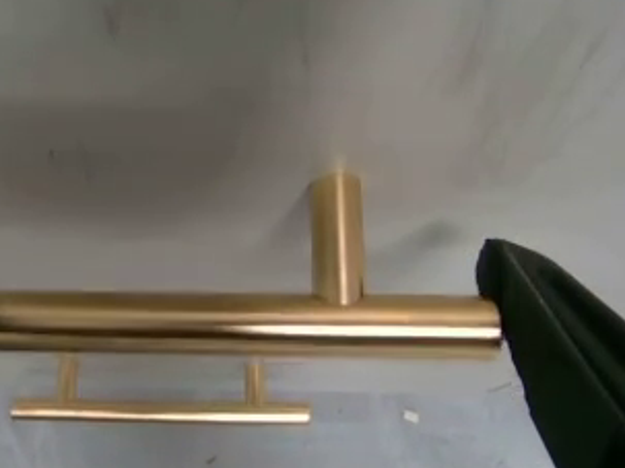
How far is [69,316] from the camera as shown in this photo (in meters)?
0.12

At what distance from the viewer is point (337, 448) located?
1.706ft

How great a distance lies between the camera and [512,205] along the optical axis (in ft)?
0.52

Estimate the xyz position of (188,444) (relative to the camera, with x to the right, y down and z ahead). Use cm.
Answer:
(-9.5, 16.2, 50.4)

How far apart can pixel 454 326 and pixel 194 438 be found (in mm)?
417

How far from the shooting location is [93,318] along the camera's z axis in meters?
0.12

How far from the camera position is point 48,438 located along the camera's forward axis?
1.598 feet

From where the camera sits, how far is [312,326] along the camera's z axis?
131 millimetres

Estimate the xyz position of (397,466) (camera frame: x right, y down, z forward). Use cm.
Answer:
(6.2, 17.7, 52.3)

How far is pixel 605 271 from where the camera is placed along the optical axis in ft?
0.64

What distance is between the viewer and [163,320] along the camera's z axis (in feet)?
0.41

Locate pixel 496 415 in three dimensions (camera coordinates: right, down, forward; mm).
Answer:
(138, 141, 548)

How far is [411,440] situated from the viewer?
0.53 m
